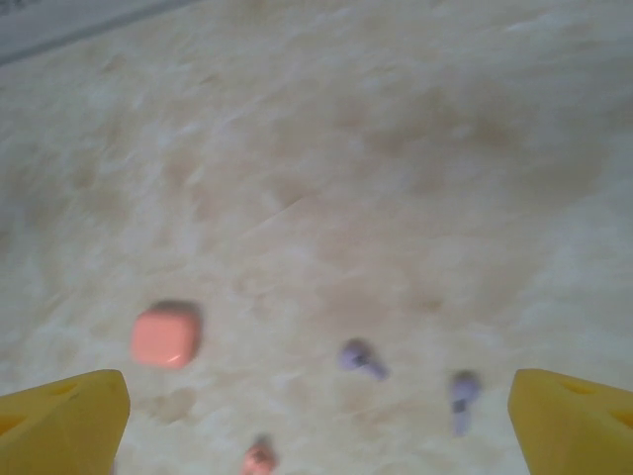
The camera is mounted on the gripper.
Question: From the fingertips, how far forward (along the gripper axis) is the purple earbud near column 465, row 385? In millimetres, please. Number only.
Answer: 111

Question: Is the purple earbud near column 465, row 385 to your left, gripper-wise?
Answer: Nope.

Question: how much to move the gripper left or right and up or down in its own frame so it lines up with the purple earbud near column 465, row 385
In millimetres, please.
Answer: right by 93 / down by 115

